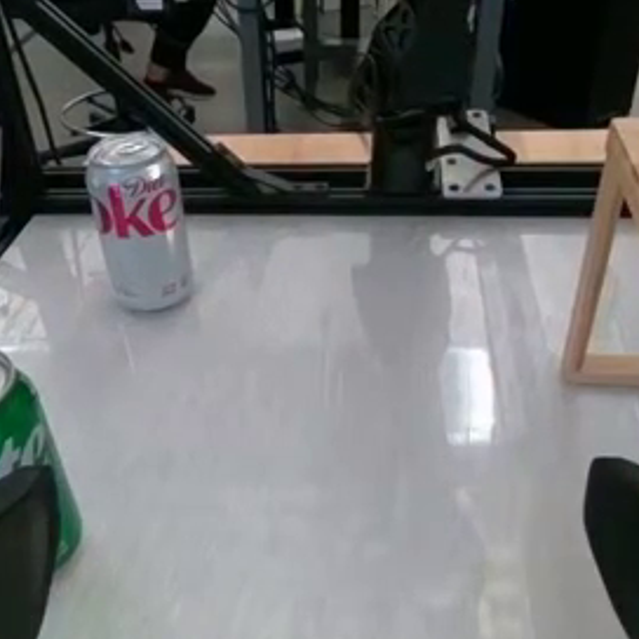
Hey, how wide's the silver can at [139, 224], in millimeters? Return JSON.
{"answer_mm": 64}
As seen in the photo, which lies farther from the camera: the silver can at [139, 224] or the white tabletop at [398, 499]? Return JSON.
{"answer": "silver can"}
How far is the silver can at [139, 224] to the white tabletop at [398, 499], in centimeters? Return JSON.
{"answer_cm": 27.1}
